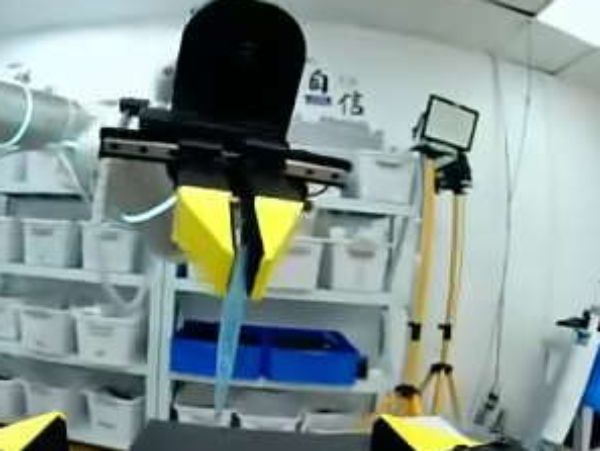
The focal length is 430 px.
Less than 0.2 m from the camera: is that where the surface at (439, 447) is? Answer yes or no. Yes
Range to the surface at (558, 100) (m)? 2.75 m
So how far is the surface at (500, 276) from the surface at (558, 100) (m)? 1.48 m
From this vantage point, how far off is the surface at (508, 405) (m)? 2.45 m
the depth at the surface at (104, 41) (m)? 2.47 m
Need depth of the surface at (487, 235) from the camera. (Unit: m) 2.56 m
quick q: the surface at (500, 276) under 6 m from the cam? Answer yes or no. Yes
